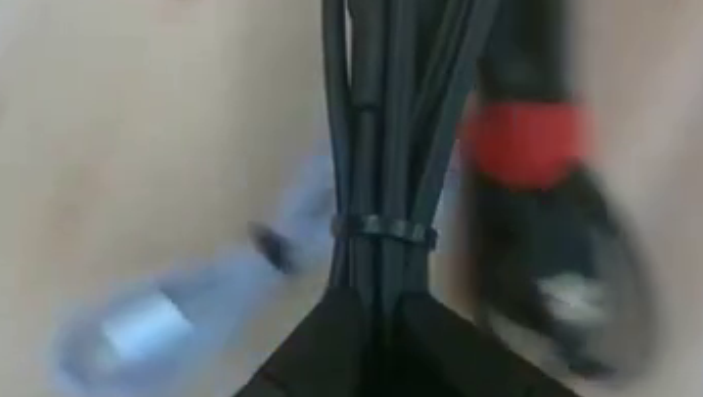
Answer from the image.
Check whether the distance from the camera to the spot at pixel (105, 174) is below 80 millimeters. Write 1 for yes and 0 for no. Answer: 0
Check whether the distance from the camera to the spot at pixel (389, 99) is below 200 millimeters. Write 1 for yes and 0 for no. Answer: 1
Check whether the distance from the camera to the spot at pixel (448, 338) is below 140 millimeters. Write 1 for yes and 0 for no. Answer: 1
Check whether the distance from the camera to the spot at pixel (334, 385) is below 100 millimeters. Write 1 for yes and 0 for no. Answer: 1
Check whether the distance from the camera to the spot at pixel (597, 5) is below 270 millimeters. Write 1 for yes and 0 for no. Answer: 1
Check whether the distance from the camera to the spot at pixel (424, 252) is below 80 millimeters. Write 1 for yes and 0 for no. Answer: 0
